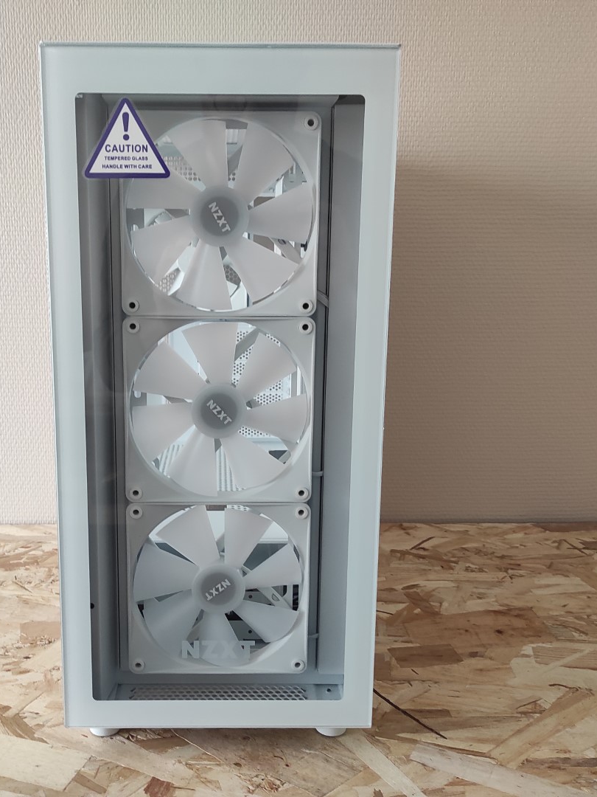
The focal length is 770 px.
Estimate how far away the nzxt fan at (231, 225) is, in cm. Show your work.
Opposite edges: (214, 117), (214, 311)
Real size ≈ 13.9 cm
Size in the image = 311 − 117 = 194 px
Distance = focal length × real size ÷ size in the image = 770 × 13.9 ÷ 194 = 55.2 cm
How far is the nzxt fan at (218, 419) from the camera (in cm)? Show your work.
Opposite edges: (130, 408), (309, 408)
Real size ≈ 13.5 cm
Size in the image = 309 − 130 = 179 px
Distance = focal length × real size ÷ size in the image = 770 × 13.5 ÷ 179 = 58.1 cm
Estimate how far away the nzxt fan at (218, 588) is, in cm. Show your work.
Opposite edges: (132, 579), (303, 579)
Real size ≈ 13.4 cm
Size in the image = 303 − 132 = 171 px
Distance = focal length × real size ÷ size in the image = 770 × 13.4 ÷ 171 = 60.3 cm
